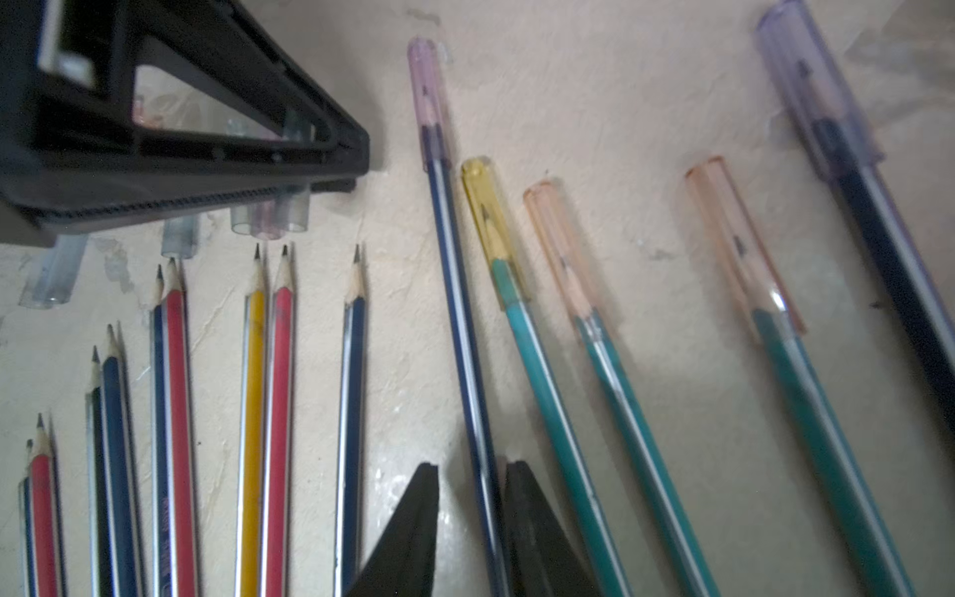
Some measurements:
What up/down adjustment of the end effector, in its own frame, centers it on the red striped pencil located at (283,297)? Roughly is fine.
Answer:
Up by 31 mm.
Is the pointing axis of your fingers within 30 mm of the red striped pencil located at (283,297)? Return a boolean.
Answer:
False
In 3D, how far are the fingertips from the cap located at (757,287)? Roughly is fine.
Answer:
90 mm.
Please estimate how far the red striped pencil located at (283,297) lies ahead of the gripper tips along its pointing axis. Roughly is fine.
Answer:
49 mm.
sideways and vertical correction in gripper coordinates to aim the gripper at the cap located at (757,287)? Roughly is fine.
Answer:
Right by 72 mm, up by 52 mm.
